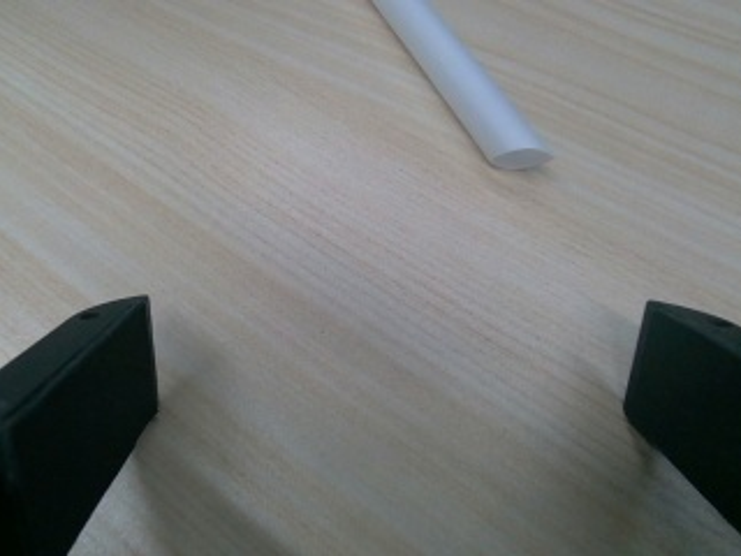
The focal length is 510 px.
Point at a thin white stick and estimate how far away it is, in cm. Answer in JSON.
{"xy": [457, 75], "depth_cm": 13.1}
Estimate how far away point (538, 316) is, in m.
0.108
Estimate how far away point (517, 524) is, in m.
0.090
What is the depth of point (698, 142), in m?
0.131
